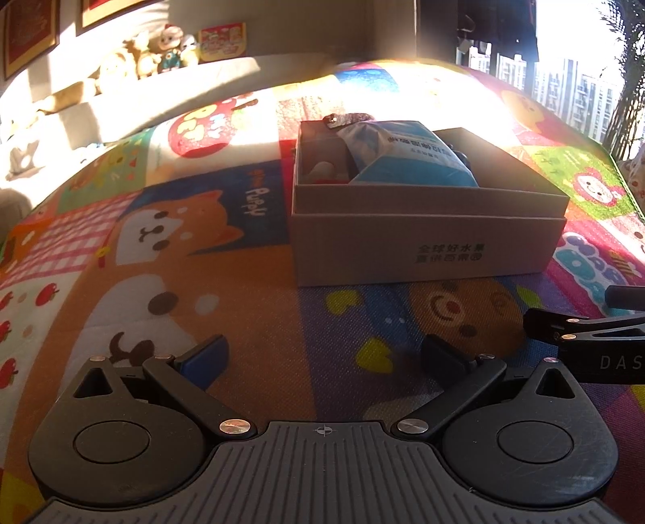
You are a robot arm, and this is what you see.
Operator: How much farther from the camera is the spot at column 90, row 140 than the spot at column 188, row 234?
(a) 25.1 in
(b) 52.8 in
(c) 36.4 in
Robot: c
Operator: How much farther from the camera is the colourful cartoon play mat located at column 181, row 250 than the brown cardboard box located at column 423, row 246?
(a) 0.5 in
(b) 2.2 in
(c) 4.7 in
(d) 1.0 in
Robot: b
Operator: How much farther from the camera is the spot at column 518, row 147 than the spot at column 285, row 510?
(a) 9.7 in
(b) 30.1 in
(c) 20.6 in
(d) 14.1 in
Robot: d
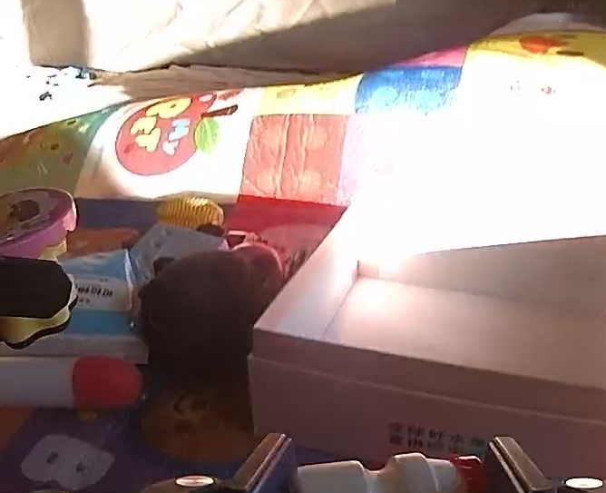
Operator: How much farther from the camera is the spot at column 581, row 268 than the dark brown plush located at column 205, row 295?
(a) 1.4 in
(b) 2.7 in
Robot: b
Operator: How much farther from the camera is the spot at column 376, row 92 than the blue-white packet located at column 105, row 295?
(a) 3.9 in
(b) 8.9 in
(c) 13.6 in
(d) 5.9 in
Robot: b
